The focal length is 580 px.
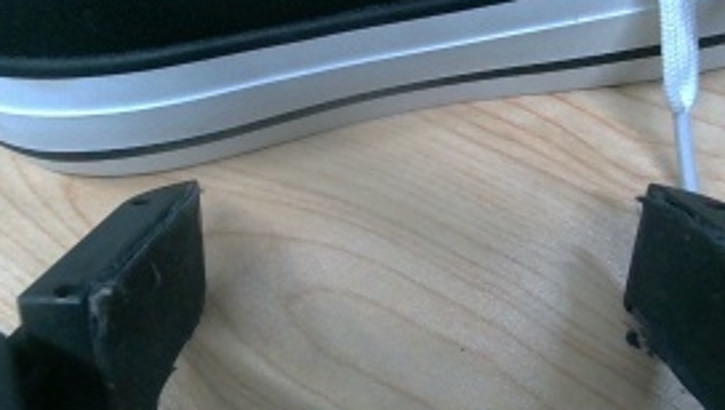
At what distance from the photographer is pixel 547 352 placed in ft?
0.416

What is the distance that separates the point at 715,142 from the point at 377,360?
94 millimetres

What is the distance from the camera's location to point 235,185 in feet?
0.472

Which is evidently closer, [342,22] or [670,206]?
[670,206]

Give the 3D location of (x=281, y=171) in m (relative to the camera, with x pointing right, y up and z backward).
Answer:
(-0.020, 0.008, -0.145)

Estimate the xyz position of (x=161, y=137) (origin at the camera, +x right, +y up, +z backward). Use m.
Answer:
(-0.045, 0.015, -0.130)

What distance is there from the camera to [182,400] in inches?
4.92

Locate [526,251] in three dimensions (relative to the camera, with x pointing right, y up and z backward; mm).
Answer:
(38, -11, -135)

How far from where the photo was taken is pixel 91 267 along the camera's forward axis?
0.237ft

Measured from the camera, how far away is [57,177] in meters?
0.148

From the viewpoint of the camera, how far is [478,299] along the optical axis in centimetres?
13.1

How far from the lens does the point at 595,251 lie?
0.442 ft

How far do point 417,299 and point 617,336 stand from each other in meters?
0.044

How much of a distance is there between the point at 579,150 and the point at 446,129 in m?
0.034

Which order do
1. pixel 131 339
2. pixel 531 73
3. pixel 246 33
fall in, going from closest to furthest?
pixel 131 339 → pixel 246 33 → pixel 531 73

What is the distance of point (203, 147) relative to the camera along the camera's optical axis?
0.454 feet

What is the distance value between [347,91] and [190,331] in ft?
0.209

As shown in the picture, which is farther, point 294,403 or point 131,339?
point 294,403

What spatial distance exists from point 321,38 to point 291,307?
6.0 centimetres

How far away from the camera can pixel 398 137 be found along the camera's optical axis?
0.147m

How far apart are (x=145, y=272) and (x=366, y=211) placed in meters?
0.069

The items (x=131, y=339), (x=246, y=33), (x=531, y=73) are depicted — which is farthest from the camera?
(x=531, y=73)

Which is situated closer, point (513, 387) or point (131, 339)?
point (131, 339)
